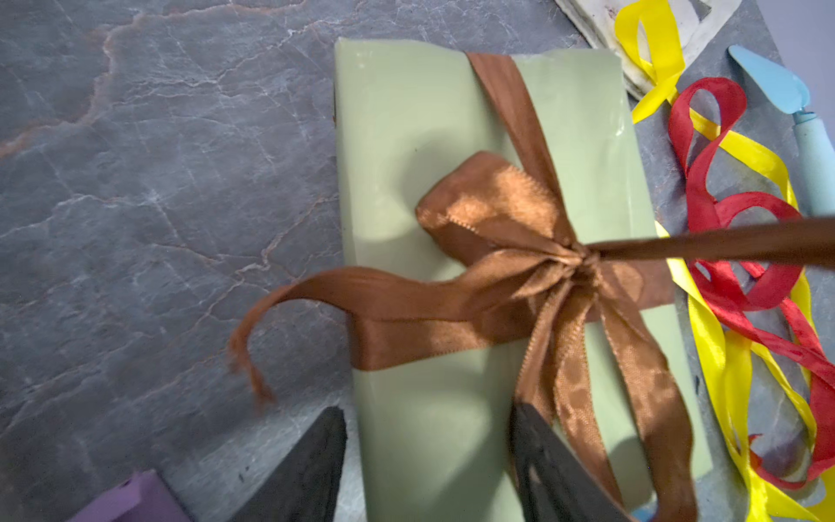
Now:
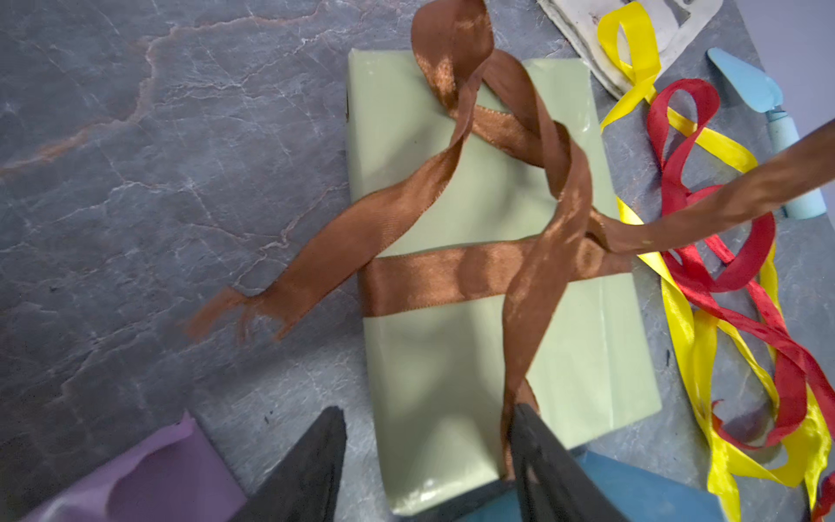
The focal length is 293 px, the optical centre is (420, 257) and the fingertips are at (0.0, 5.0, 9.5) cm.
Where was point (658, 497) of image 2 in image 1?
out of view
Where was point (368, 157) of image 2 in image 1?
[362, 166]
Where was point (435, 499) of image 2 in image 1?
out of view
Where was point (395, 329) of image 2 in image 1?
[391, 383]
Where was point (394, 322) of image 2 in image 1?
[389, 376]
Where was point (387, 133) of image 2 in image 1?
[386, 137]
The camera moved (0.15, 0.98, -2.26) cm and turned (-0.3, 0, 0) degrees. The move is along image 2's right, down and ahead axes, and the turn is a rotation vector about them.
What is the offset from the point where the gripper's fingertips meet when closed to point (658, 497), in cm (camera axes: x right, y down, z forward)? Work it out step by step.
In image 1: out of view, so can't triangulate
Depth by eye ≈ 14.0 cm
Right of the camera ≈ 11.4 cm
Down from the camera ≈ 10.8 cm
Offset = (right, down, depth) − fingertips = (11.4, 10.8, 14.0) − (0.0, 5.0, 9.5) = (11.4, 5.8, 4.5) cm
Would the fingertips close on that exact spot? no
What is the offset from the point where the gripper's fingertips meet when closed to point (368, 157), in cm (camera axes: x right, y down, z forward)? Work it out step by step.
In image 1: (362, 166)
Lens distortion: small
Without the rotation = (362, 166) rotated by (0.3, 0, 0) degrees = (362, 164)
Parallax in y = 164 − 157 = 7 px, too small to triangulate
Depth by eye ≈ 11.7 cm
Right of the camera ≈ -2.1 cm
Down from the camera ≈ -3.7 cm
Offset = (right, down, depth) − fingertips = (-2.1, -3.7, 11.7) − (0.0, 5.0, 9.5) = (-2.1, -8.7, 2.2) cm
Would the fingertips close on that exact spot? no
